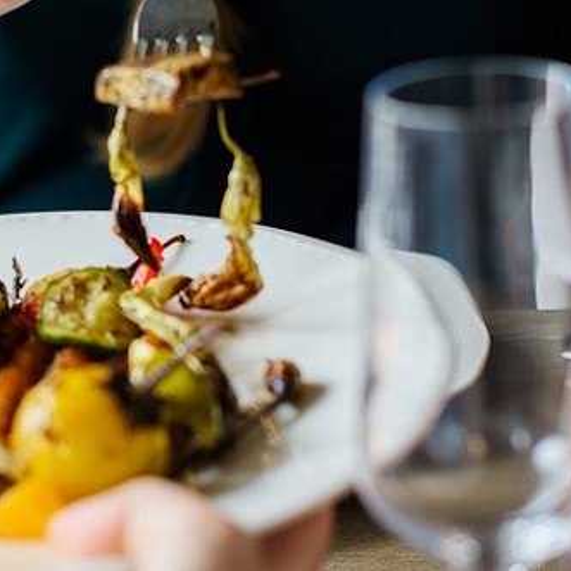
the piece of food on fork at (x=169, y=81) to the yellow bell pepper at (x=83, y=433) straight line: 0.177 metres
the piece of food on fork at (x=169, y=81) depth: 0.996 metres
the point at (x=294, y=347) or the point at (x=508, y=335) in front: the point at (x=508, y=335)
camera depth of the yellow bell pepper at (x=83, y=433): 0.869 metres
